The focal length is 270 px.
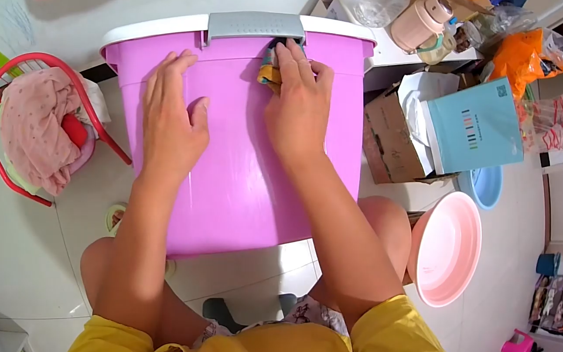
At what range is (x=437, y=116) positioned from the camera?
753 millimetres

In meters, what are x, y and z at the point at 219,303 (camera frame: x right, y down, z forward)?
(-0.187, 0.420, 0.785)

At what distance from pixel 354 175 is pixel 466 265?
2.181ft

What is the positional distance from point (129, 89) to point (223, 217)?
20.6cm

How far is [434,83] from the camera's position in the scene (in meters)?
0.909

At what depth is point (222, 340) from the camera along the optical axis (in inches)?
12.37

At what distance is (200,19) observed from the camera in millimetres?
262

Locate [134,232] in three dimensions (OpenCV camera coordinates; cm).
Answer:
(-15.4, 6.3, 25.0)

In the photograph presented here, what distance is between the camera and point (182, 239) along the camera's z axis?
33.6 cm

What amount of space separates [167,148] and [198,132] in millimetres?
38

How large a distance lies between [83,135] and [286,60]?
561 mm

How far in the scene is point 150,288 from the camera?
0.259m

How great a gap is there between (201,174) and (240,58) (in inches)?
6.08

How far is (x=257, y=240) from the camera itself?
356 mm

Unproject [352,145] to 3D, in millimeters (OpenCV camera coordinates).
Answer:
(109, -45, 398)

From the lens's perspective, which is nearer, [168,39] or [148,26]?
[148,26]

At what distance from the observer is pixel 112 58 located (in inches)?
10.40

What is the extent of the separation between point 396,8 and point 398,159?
468 mm

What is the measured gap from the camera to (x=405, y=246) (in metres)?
0.414
